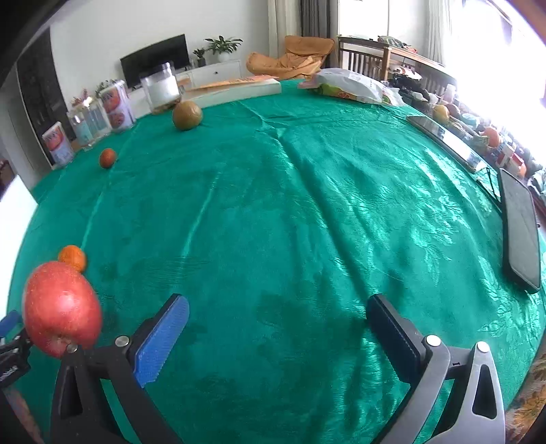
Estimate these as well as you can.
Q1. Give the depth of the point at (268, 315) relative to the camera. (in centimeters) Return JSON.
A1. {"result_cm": 11.6}

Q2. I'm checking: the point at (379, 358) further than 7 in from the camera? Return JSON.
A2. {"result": false}

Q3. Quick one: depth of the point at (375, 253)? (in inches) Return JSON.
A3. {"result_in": 5.3}

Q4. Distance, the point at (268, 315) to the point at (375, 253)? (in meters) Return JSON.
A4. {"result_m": 0.083}

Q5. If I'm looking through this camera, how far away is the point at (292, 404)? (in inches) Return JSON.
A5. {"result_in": 3.3}

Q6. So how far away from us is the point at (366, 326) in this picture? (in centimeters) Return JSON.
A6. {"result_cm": 10.7}

